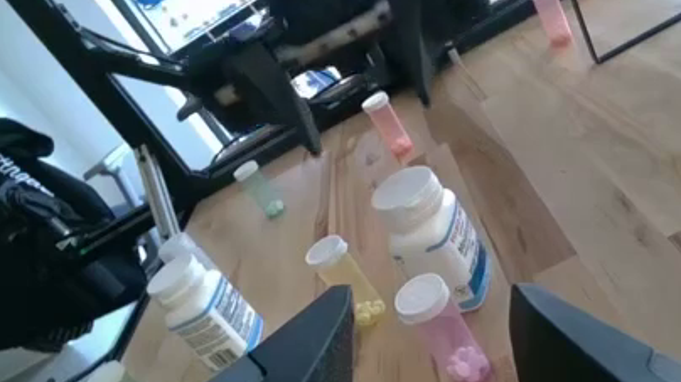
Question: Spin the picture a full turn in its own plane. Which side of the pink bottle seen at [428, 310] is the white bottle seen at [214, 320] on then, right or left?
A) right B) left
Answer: B

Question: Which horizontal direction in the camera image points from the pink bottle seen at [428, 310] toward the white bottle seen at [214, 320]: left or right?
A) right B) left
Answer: B

